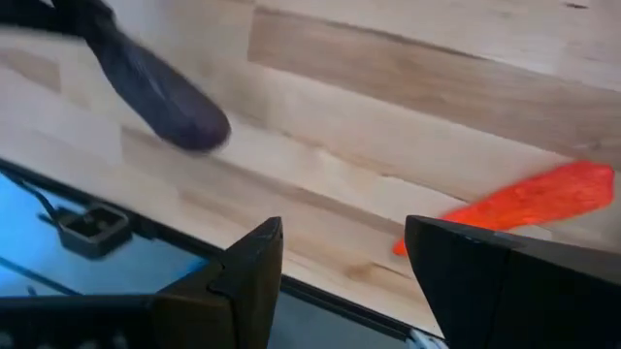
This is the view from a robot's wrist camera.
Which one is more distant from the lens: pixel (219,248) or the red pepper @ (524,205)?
Pixel (219,248)

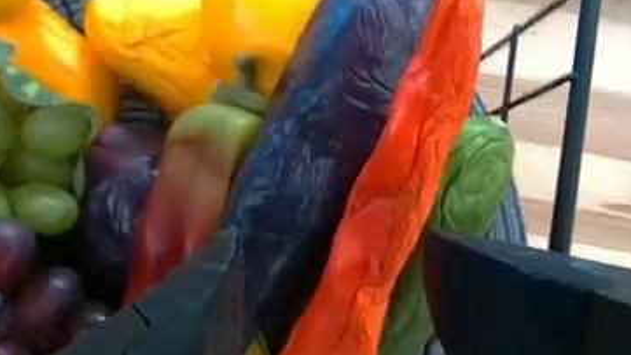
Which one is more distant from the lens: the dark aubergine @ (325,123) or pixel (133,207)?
Pixel (133,207)

